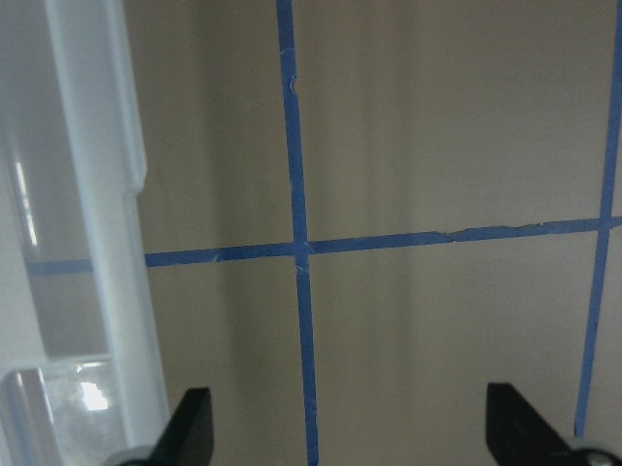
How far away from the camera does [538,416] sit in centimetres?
12.3

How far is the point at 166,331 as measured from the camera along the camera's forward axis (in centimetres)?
33.8

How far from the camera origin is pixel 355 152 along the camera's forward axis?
31.8cm

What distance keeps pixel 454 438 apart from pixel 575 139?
26.5 centimetres

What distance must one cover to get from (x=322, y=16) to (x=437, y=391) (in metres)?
0.30

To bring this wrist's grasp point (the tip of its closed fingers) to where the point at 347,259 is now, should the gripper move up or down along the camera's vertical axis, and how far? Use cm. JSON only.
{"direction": "up", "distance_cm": 3.8}

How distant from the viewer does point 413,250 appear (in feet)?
1.12

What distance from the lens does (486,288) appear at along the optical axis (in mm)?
358

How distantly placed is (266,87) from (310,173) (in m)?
0.06

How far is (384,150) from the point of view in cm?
32.0

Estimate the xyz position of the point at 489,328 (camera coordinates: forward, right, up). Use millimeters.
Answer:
(368, 143, -78)

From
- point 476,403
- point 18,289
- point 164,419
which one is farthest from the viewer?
point 476,403

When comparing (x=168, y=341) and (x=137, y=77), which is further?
(x=168, y=341)

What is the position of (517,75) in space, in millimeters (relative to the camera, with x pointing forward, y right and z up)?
(316, 143, 111)

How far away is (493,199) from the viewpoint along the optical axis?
13.33 inches

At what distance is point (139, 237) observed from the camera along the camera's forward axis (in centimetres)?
31.8

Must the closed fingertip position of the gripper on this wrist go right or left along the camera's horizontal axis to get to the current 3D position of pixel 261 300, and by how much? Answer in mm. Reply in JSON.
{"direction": "left", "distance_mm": 50}

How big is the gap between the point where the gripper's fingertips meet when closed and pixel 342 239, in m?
0.18

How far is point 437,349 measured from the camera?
368mm

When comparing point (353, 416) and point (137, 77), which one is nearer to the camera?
point (137, 77)

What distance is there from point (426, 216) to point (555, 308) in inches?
5.50

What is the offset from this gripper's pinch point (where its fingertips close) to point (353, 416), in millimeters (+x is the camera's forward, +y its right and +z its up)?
(216, 22, -96)

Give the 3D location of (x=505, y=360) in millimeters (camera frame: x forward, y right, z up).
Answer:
(377, 161, -107)

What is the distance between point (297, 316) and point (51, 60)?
239mm

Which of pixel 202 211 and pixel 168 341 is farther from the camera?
pixel 168 341

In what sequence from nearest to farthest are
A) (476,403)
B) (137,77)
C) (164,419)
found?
1. (137,77)
2. (164,419)
3. (476,403)

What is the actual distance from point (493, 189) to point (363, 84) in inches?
4.90
